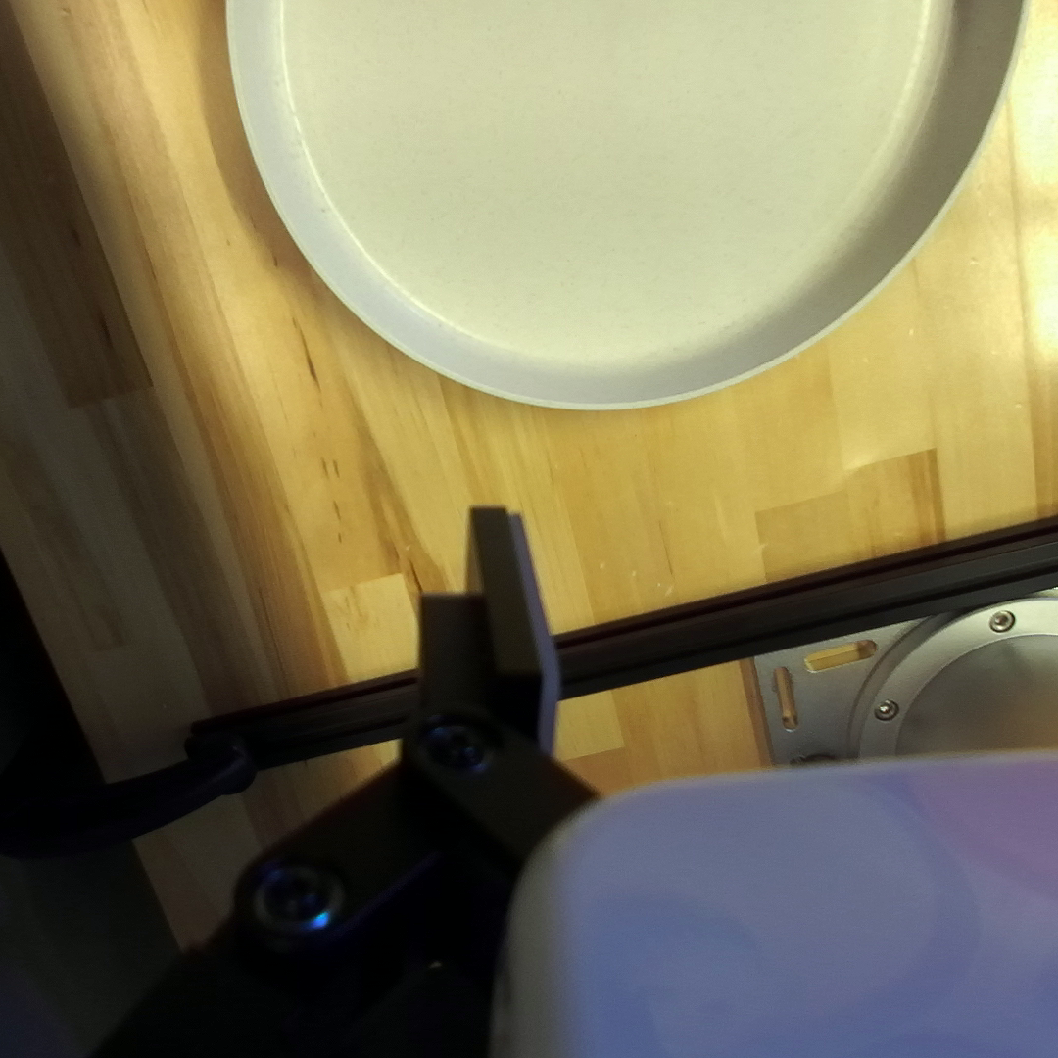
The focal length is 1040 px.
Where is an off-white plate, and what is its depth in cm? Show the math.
Pixel: (605, 189)
Edges: (275, 204), (945, 204)
Size in the image = 945 - 275 = 670 px
True size ~ 22.3 cm
Depth = focal length * true size / size in the image = 1040 * 22.3 / 670 = 34.6 cm
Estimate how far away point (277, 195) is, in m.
0.35
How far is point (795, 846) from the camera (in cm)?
7.2
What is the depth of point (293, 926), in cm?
9.1
